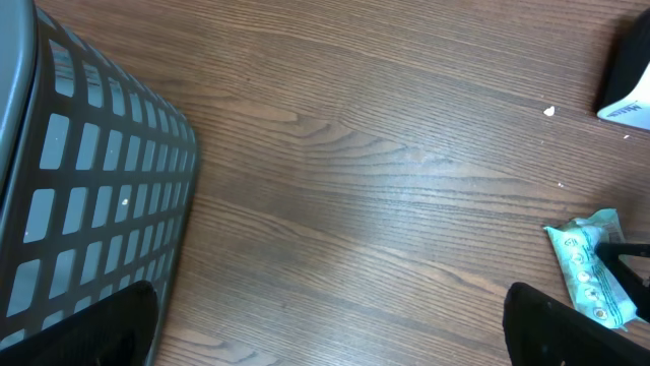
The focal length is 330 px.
For the packet versus the basket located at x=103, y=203, the item nearer the tool tip is the basket.
